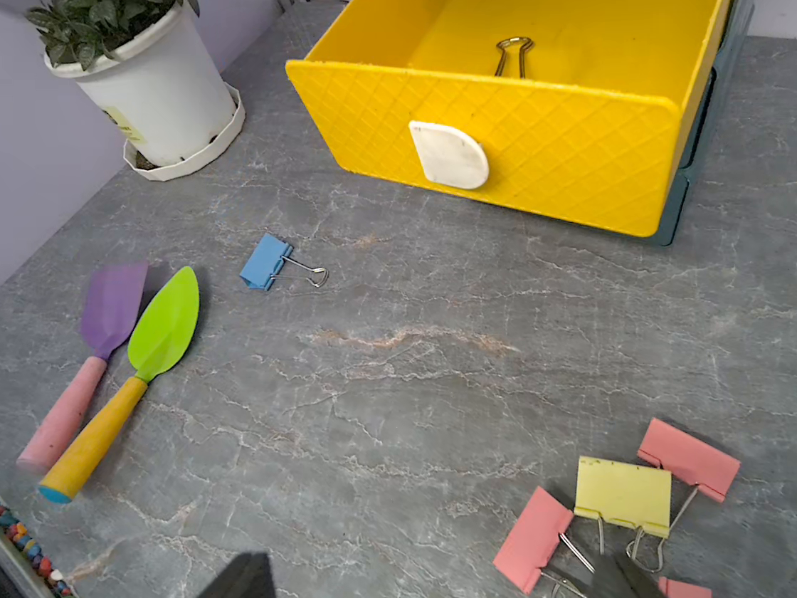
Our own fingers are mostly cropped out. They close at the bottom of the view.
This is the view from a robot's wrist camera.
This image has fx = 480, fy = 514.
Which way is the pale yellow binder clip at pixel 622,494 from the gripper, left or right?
From what I can see, right.
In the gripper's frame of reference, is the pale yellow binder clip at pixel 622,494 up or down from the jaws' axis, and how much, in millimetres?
Go 122 millimetres down.
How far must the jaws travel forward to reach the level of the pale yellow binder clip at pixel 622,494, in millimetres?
About 141 millimetres.
